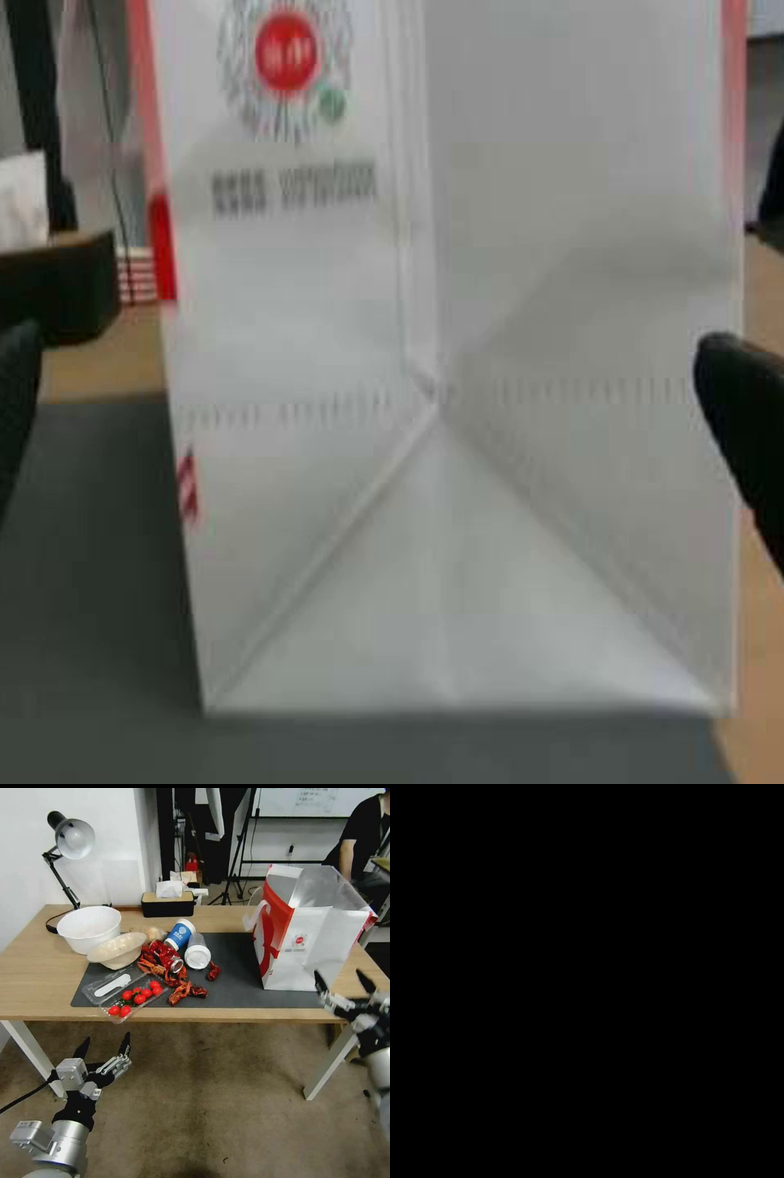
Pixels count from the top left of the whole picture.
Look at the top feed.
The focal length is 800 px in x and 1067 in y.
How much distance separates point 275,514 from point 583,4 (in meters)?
0.165

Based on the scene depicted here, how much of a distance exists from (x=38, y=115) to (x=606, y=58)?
2.655 feet

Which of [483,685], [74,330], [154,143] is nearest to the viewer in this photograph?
[154,143]

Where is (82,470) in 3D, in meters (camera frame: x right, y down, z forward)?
(-0.214, 0.041, 0.529)

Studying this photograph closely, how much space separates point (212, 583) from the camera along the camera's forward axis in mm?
300

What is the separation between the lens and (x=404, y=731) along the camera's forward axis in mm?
319

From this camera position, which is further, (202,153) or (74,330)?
(74,330)

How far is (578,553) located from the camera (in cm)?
29.4

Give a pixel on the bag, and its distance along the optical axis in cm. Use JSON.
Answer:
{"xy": [442, 264], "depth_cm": 26.6}

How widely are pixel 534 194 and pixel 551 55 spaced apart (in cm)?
3.3

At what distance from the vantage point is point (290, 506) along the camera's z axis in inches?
11.45

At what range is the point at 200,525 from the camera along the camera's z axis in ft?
0.961

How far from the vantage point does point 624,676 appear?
30.8 centimetres

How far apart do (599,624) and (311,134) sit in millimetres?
167

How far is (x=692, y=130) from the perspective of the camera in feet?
0.812

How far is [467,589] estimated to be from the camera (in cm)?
30.0

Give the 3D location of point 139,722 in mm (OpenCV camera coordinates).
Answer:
(-107, 104, 331)
